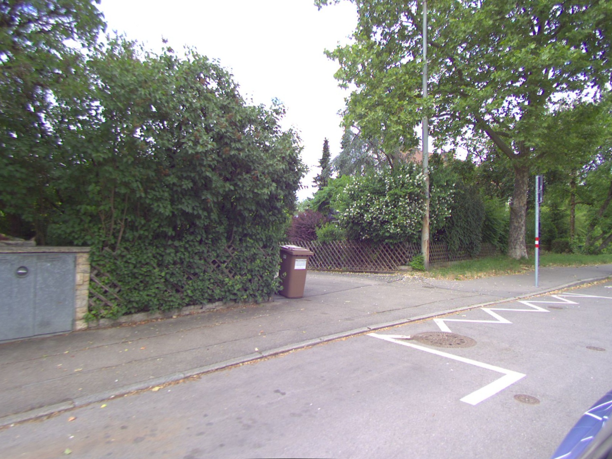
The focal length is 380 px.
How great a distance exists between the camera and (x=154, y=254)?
5907 millimetres

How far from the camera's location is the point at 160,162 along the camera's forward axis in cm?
608

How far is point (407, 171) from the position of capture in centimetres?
1235

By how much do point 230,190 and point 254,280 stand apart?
5.98 ft

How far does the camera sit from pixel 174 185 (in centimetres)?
566

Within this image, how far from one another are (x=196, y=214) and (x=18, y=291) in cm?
253

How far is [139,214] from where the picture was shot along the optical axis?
227 inches

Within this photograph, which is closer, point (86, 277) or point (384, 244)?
point (86, 277)

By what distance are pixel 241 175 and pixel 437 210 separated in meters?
8.37

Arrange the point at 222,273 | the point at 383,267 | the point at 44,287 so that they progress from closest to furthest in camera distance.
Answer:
1. the point at 44,287
2. the point at 222,273
3. the point at 383,267

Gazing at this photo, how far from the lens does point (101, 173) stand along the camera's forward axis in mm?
4855

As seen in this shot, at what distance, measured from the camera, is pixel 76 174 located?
17.7 ft

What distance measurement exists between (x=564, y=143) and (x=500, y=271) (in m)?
5.22

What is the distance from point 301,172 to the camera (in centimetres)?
753

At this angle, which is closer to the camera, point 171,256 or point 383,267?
point 171,256

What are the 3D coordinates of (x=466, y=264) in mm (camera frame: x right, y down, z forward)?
(5418, 1121, 13052)

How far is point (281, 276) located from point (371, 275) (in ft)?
15.0

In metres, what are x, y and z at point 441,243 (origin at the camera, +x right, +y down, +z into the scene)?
(5.04, 0.51, 14.30)

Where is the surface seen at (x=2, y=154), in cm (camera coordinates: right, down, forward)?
(-419, -99, 507)

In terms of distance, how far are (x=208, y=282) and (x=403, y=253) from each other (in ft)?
25.1

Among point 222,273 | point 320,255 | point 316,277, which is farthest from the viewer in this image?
point 320,255

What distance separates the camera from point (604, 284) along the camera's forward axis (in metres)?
11.1

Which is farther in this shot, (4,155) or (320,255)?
(320,255)
